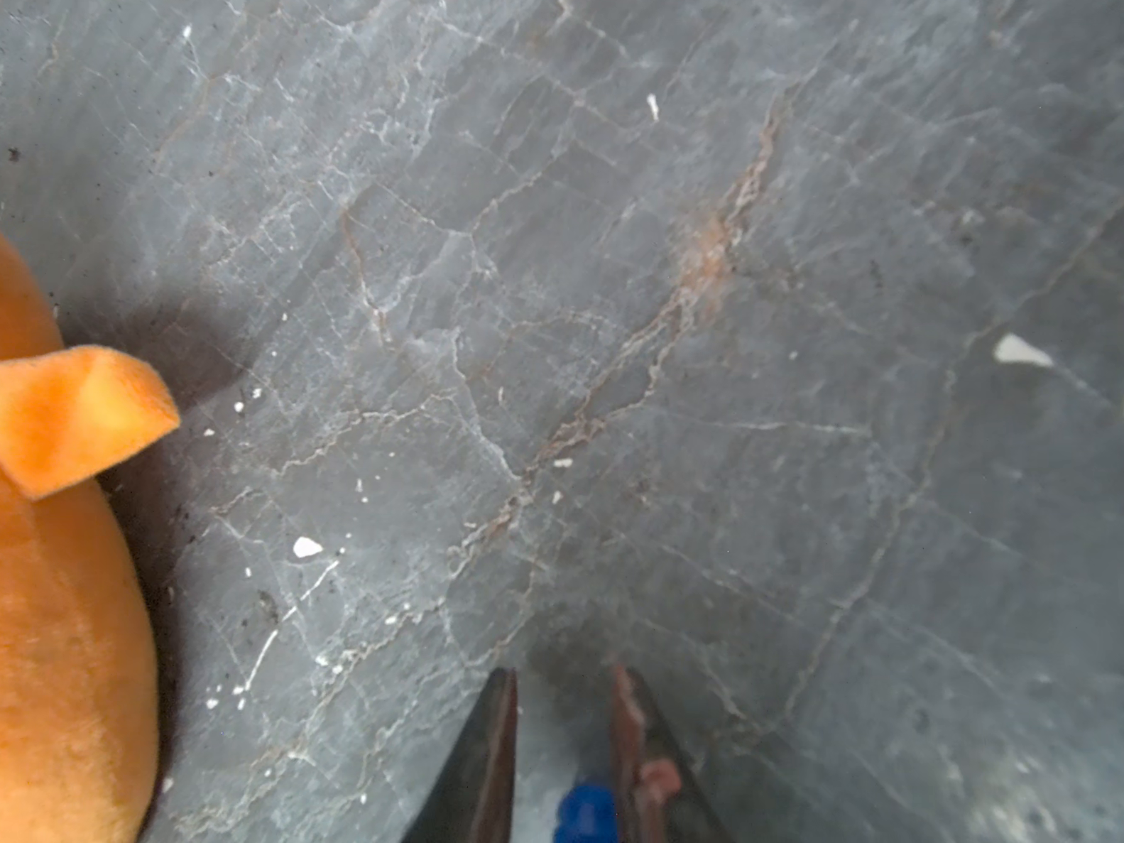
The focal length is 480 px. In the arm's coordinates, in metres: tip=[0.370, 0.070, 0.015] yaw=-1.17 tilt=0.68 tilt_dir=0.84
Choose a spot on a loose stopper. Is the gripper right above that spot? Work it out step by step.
Loose stopper: pixel (584, 813)
Spot straight below the gripper: (581, 678)
Offset right in the image ≈ 0.002 m
Offset up in the image ≈ -0.021 m
Image right, in the arm's axes = (cos(yaw), sin(yaw)) = (cos(-1.17), sin(-1.17)) = (0.390, -0.921)
Image up, in the arm's axes = (-sin(yaw), cos(yaw)) = (0.921, 0.390)
Move = offset right × image right + offset up × image up = 0.002 × (0.390, -0.921) + (-0.021) × (0.921, 0.390) = (-0.019, -0.010) m
Goal = tip + move = (0.370, 0.070) + (-0.019, -0.010) = (0.351, 0.060) m
Distance to move = √((-0.019)² + (-0.010)²) = 0.021 m
Lined up (within 0.02 m)? 0.021 ≥ 0.02, so no
